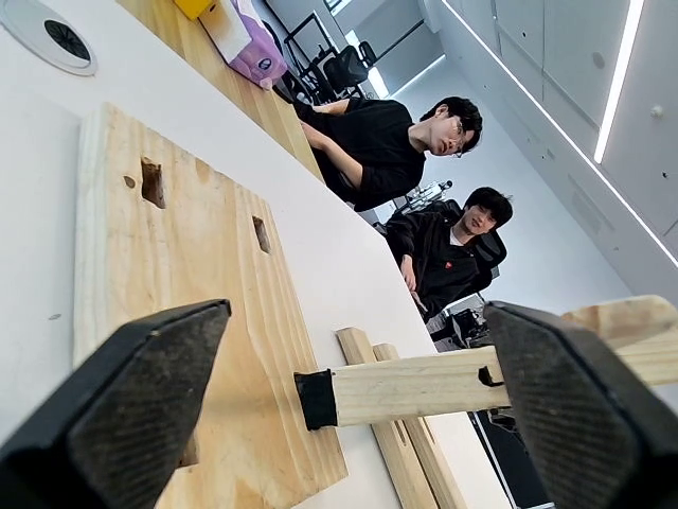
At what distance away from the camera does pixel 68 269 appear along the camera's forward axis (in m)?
0.154

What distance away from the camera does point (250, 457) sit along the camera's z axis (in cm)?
15.8

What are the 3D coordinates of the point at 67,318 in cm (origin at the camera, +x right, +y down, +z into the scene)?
(-12.7, 1.7, 14.4)

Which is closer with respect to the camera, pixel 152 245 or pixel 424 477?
pixel 152 245

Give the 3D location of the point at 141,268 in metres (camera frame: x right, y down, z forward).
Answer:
(-0.101, -0.005, 0.155)

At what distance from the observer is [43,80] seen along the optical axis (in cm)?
19.1

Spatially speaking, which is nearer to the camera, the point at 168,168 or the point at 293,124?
the point at 168,168

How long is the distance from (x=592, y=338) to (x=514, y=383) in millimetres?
23

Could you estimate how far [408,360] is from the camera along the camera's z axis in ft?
0.712

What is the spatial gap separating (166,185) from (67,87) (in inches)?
3.78

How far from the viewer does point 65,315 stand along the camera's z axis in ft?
0.475

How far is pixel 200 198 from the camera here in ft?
0.709

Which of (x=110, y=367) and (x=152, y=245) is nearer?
(x=110, y=367)

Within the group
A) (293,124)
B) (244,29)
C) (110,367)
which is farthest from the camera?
(293,124)

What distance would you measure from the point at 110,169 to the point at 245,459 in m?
0.163

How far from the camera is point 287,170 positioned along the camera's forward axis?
47.9cm

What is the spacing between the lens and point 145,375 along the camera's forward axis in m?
0.060

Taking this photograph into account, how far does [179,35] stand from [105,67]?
9.57 inches

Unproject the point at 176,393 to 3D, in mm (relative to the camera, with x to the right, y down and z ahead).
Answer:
(-38, 25, 70)

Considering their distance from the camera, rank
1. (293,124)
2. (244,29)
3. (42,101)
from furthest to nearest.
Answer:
(293,124) → (244,29) → (42,101)

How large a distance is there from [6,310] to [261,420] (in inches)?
4.71

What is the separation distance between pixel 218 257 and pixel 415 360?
0.146 m

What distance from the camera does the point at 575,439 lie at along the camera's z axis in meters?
0.058
